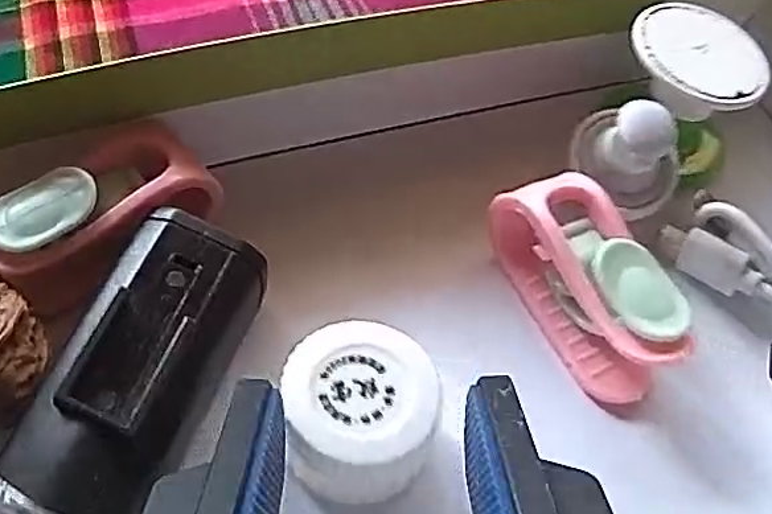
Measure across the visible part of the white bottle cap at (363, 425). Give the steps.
Physical size ~ 3.2 cm
Endpoints: (353, 320), (372, 506)
Apparent size = sqrt((372 - 353)**2 + (506 - 320)**2) = 187 px
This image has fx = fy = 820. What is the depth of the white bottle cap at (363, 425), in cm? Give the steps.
Depth = focal length * physical size / apparent size = 820 * 3.2 / 187 = 14.0 cm
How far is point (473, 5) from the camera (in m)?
0.174
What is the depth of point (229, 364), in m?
0.144
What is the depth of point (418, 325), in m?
0.162
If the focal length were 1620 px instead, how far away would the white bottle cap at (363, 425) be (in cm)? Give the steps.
Depth = focal length * physical size / apparent size = 1620 * 3.2 / 187 = 27.7 cm
